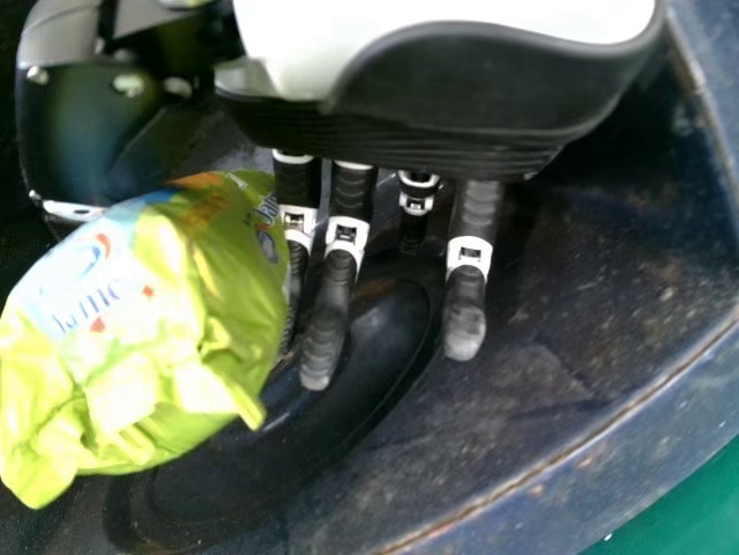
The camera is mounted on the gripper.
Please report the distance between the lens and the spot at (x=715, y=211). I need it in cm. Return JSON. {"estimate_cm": 7.2}
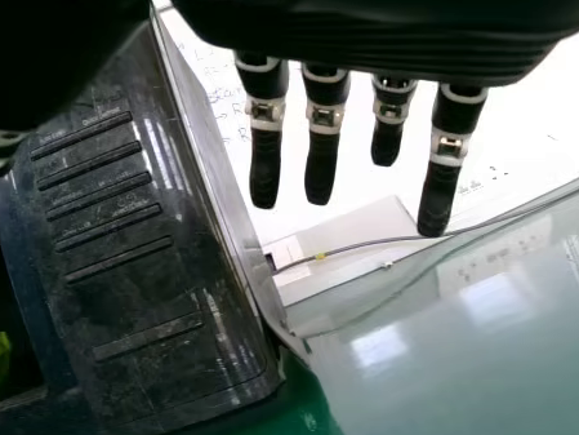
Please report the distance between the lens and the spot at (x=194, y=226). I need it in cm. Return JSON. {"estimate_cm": 24.8}
